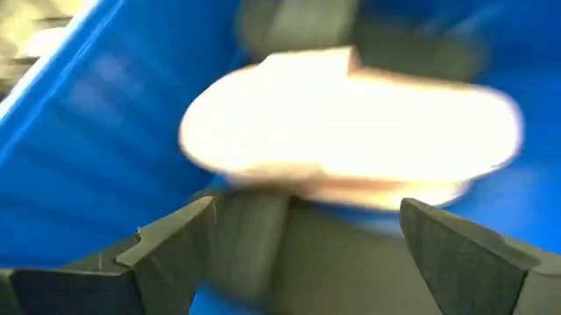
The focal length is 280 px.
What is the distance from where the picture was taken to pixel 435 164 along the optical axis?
0.656 ft

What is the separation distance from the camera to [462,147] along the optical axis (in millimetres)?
200

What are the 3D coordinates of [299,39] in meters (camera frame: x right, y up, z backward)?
(0.014, 0.107, -0.251)

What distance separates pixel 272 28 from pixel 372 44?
0.096 m

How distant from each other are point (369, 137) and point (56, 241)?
0.240m

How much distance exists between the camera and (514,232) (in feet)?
0.725

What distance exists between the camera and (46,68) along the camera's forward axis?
184mm

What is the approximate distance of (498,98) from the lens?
0.686 feet

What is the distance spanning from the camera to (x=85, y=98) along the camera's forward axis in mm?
202

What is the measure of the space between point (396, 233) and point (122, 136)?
241 mm

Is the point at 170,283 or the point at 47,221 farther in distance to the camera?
the point at 47,221

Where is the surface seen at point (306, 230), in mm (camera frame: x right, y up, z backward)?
(21, -64, -258)

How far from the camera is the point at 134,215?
251mm

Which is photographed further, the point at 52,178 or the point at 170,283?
the point at 52,178

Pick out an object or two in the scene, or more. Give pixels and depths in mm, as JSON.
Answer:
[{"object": "pink slide", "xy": [351, 131], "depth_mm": 215}]

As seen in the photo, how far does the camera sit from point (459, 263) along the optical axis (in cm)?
7.6
